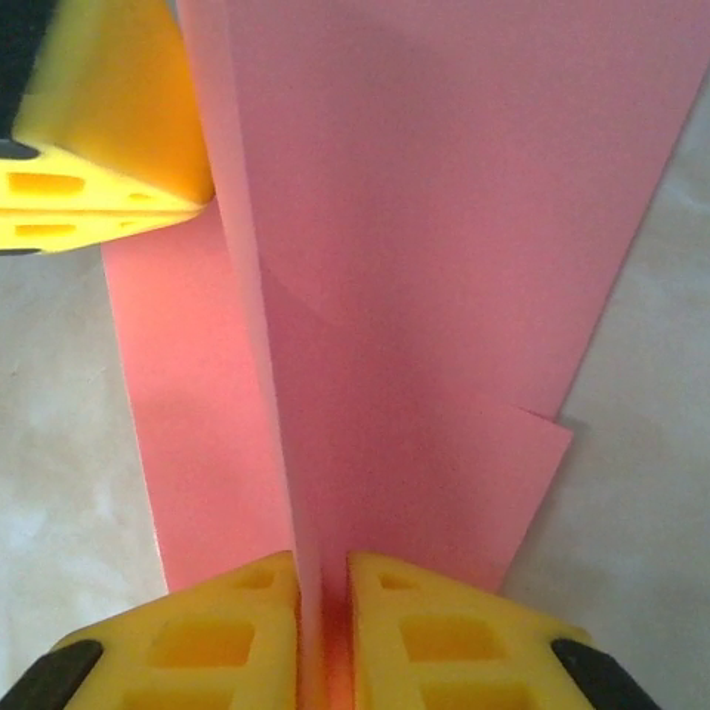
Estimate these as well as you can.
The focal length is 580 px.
Operator: How far in front of the end effector tip, along its axis, is the paper at (444,252)?
A: 8mm B: 15mm C: 29mm
Robot: C
Operator: left shift needed to align gripper with the paper at (444,252)?
A: No B: Yes
Robot: A
Operator: vertical offset of the paper at (444,252) from the tool axis in the gripper's own frame?
A: 46mm down B: 46mm up
Robot: B
